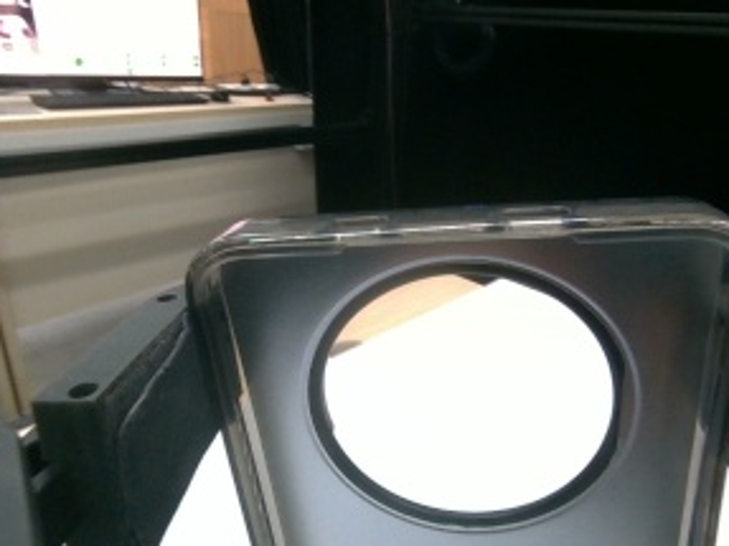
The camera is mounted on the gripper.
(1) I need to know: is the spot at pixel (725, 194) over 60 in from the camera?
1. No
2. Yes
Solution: 1
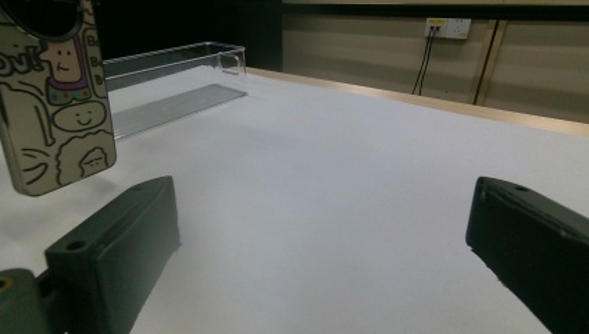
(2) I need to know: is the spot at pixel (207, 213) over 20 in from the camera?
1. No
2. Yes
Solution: 1
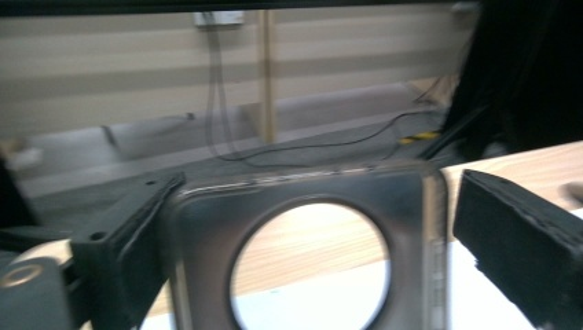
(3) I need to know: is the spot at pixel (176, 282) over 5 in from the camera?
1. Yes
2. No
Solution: 2
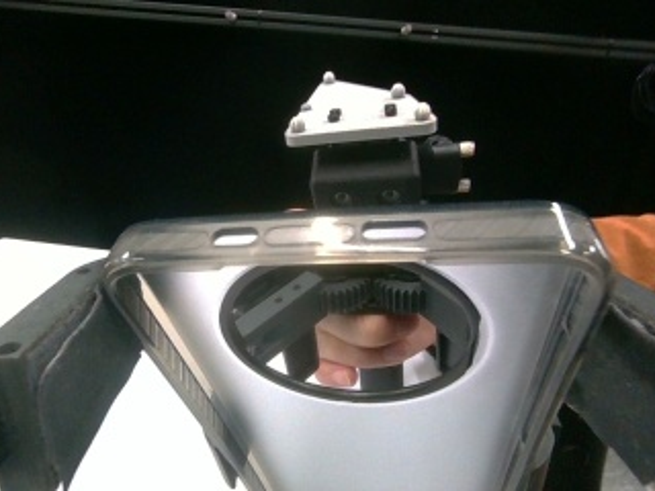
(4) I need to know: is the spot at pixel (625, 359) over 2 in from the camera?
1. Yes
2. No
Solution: 1
